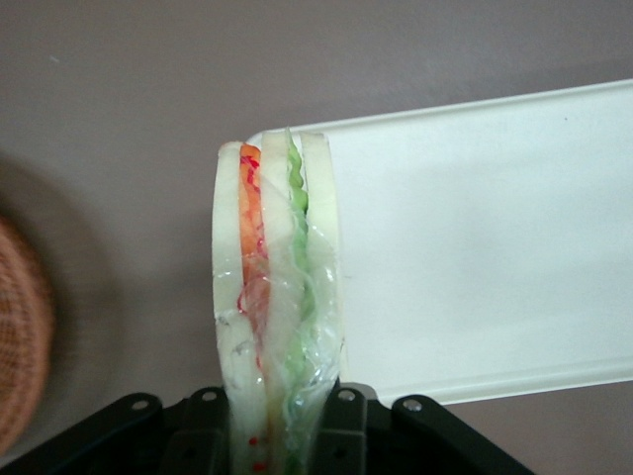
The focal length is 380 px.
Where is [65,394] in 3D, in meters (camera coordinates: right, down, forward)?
(-0.240, 0.144, 0.361)

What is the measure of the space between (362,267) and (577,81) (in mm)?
236

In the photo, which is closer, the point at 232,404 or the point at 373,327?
the point at 232,404

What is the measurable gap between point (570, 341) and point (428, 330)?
0.438 ft

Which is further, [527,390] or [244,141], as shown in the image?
[527,390]

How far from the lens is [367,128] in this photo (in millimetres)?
321

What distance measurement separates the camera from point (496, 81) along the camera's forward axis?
31.6 centimetres

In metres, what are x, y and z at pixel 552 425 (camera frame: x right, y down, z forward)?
(0.226, 0.176, 0.369)

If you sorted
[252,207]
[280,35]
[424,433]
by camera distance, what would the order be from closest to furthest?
1. [424,433]
2. [252,207]
3. [280,35]

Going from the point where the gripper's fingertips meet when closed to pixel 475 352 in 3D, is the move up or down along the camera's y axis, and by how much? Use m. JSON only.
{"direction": "down", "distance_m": 0.050}

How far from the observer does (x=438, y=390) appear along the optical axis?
361mm

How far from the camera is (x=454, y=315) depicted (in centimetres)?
34.9

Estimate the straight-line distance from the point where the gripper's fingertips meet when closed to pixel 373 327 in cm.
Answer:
19.8

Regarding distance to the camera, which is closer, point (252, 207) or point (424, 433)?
point (424, 433)

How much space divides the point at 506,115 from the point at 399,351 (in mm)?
226

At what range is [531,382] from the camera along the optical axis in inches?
14.18

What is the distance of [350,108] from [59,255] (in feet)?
0.940

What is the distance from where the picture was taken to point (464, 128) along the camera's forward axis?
321 millimetres

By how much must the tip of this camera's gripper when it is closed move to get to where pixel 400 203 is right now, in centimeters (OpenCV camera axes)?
(8.2, -8.6, 16.8)

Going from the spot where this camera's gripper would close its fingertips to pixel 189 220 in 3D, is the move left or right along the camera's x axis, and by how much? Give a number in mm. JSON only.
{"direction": "left", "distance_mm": 102}

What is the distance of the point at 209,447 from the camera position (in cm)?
8.7

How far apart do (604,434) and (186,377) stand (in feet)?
1.333

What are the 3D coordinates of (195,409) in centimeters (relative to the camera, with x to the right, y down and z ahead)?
(-3.6, 4.8, 11.0)

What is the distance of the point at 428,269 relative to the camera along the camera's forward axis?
34.1cm

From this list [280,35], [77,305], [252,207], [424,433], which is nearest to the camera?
[424,433]

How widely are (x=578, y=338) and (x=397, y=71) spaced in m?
0.292

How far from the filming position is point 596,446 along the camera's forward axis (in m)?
0.373
